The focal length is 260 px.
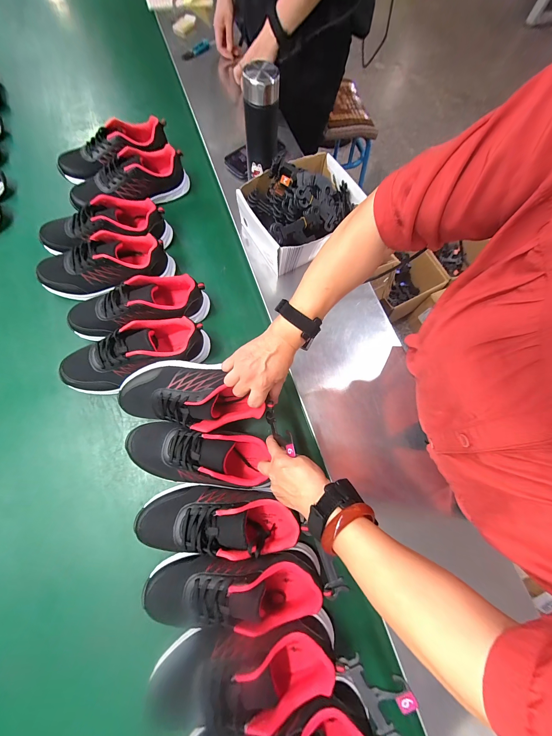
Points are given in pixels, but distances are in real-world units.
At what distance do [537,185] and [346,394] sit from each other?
376mm

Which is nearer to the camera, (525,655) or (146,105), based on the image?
(525,655)

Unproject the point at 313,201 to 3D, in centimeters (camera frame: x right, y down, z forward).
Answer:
(7.4, -33.0, 52.2)

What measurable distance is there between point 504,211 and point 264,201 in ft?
1.499

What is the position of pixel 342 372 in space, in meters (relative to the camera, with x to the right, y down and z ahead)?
(0.135, 0.009, 0.531)

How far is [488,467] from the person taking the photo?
226mm

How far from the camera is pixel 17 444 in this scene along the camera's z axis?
49.0 cm

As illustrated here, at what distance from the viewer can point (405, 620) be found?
0.223 meters

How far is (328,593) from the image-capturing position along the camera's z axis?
37.1 cm

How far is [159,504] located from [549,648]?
17.57 inches

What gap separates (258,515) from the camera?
1.476 ft

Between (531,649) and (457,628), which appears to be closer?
(531,649)

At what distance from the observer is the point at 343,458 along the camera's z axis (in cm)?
48.3

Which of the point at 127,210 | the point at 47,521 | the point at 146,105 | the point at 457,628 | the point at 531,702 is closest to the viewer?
the point at 531,702

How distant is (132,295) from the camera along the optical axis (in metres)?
0.513

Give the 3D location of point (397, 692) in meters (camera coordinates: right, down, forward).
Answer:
(0.155, 0.416, 0.337)

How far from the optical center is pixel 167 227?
0.638 m

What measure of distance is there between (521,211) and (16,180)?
3.423 feet

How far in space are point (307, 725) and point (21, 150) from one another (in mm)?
1325

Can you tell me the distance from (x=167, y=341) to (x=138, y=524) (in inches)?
12.77

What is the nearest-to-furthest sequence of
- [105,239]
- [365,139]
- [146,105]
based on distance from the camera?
[105,239] < [146,105] < [365,139]

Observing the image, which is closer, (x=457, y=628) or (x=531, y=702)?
(x=531, y=702)

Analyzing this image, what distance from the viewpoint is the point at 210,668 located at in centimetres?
35.3
